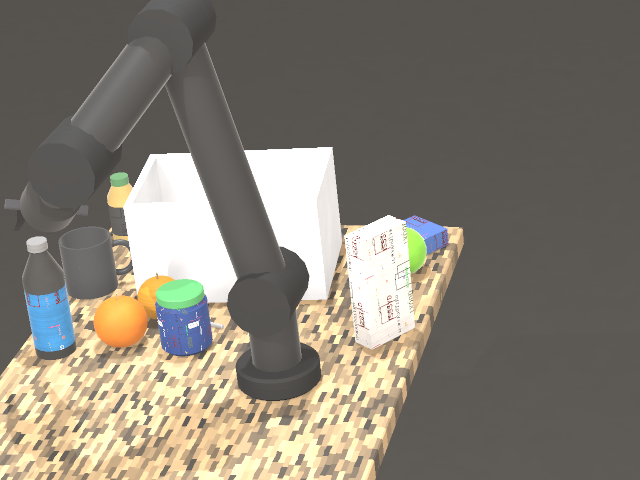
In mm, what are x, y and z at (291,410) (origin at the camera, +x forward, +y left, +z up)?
(2656, 40, -238)

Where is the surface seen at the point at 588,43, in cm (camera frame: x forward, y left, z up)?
(646.4, -91.3, 66.8)

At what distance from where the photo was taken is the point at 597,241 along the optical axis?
201.38 inches

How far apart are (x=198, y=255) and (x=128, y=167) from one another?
9.801ft

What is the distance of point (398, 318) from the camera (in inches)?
110.45

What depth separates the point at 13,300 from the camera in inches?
202.42

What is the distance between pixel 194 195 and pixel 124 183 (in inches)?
5.31

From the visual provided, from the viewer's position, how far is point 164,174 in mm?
3096

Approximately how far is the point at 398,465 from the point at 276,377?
1.595 meters

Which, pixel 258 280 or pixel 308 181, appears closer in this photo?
pixel 258 280

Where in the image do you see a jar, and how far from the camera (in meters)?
(183, 317), 2.792 meters

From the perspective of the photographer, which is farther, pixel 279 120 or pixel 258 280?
pixel 279 120

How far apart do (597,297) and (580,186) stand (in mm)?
679

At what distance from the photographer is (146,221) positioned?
2.925 metres

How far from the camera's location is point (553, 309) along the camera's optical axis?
15.738 feet

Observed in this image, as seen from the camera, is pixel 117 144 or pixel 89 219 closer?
pixel 117 144

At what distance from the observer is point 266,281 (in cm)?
260.5

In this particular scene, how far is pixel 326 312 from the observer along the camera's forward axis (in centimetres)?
290.7

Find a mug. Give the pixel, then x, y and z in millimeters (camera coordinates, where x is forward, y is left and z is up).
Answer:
(90,262), at (2998, 362, -35)
